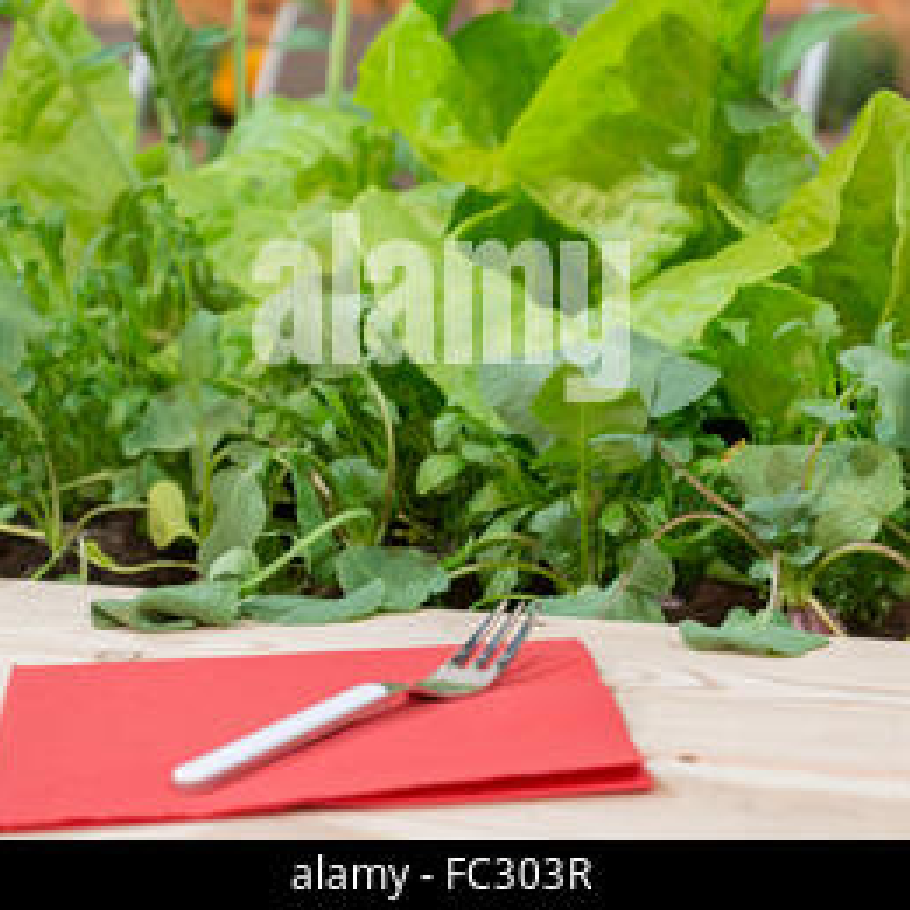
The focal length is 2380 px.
Euclidean distance the red napkin at [372, 761] to the fork at [372, 701] (centimetres) ... 3.0
